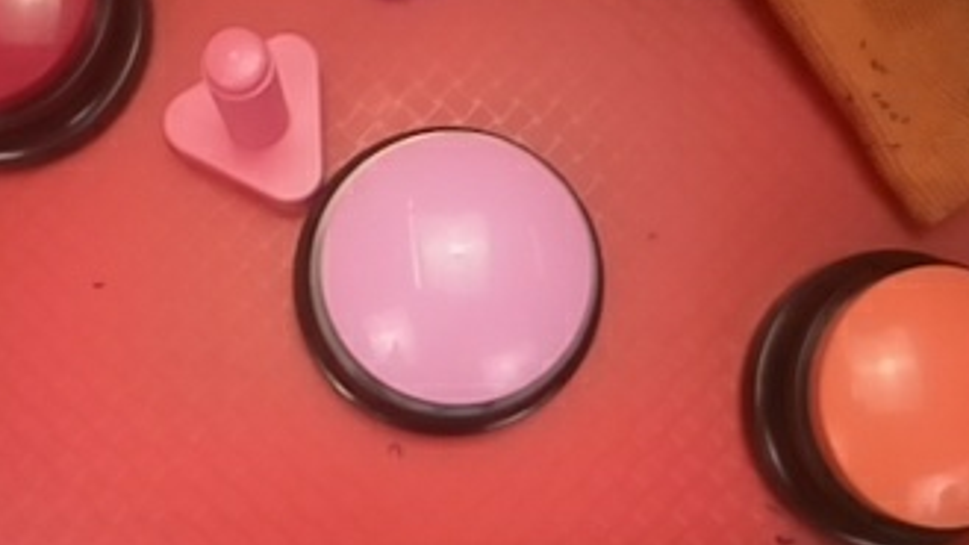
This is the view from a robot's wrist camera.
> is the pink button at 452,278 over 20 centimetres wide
no
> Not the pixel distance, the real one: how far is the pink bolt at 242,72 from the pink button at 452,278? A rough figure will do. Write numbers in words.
seven centimetres
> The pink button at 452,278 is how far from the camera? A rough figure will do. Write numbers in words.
twenty-five centimetres
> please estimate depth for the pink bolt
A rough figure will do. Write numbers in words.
twenty-three centimetres
